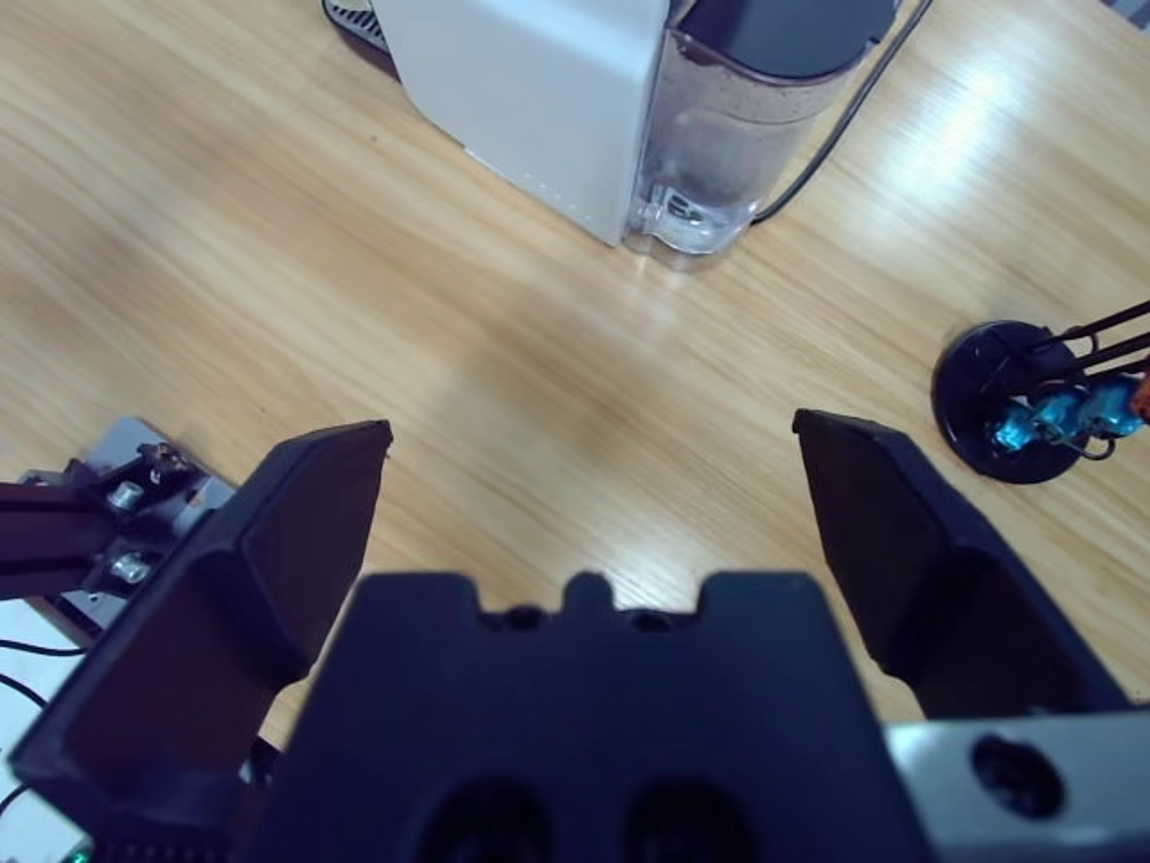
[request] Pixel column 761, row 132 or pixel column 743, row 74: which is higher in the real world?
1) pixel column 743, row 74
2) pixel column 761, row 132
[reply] 1
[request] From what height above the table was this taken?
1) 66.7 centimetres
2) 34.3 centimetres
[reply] 2
